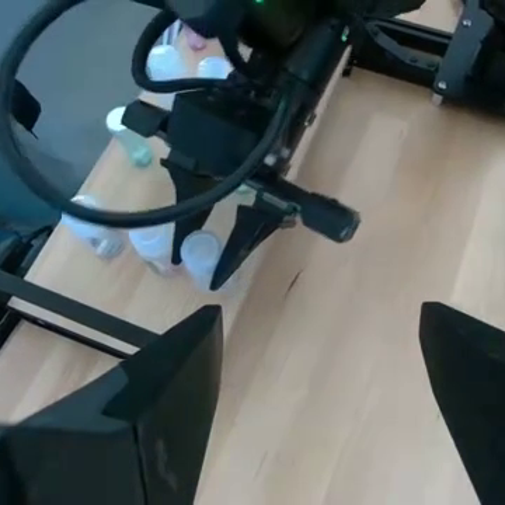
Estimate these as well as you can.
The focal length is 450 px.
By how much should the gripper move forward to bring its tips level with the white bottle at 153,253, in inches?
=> 9.8 in
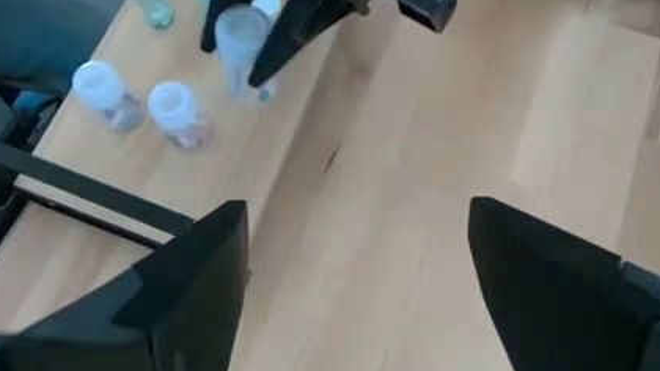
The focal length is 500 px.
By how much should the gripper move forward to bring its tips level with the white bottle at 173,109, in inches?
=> 10.0 in
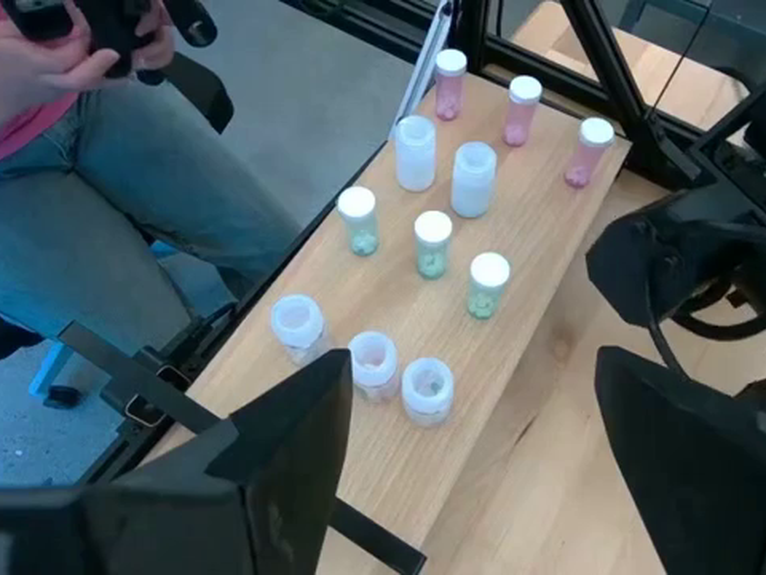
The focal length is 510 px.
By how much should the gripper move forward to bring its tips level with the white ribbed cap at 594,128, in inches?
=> 13.3 in
